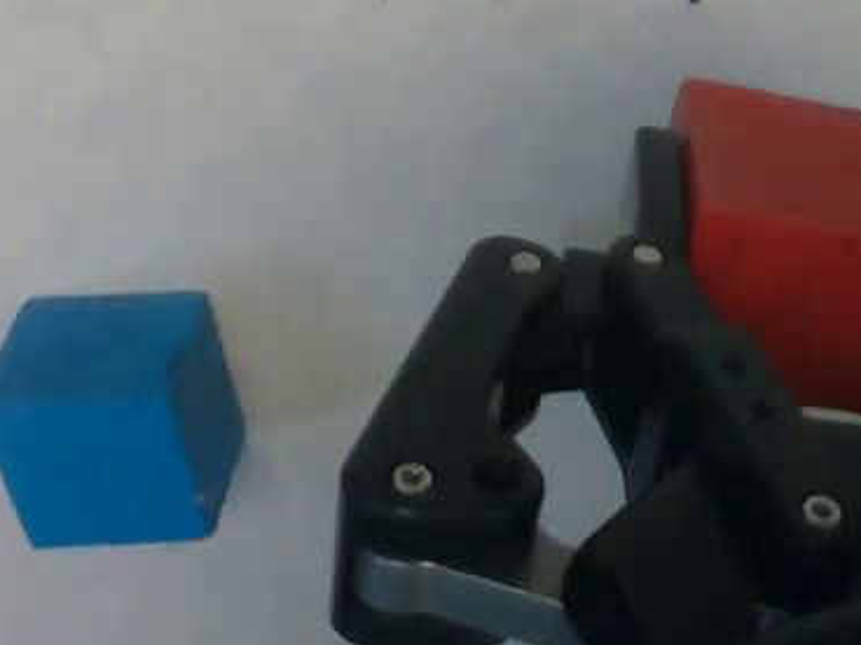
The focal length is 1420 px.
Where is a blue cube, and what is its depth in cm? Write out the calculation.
Pixel: (115, 417)
Edges: (103, 296), (116, 544)
Apparent size = sqrt((116 - 103)^2 + (544 - 296)^2) = 248 px
True size ≈ 6.8 cm
Distance from the camera = focal length * true size / apparent size = 1420 * 6.8 / 248 = 38.9 cm
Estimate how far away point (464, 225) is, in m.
0.386
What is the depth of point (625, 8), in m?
0.351
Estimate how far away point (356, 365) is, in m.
0.413
